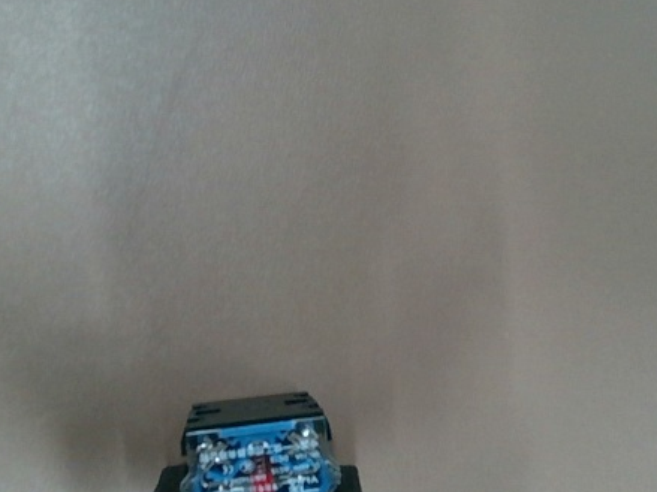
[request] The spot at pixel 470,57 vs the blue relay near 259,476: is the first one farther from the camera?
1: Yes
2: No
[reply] 1
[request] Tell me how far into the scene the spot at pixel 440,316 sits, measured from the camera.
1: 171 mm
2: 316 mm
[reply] 1
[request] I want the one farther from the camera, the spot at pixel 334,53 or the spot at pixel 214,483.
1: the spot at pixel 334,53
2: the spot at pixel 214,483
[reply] 1
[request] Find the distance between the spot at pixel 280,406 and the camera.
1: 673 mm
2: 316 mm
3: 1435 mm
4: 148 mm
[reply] 4
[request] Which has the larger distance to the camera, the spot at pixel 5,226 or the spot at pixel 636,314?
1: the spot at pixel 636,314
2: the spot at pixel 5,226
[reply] 1
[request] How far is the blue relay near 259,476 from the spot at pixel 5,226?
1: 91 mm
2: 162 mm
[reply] 1
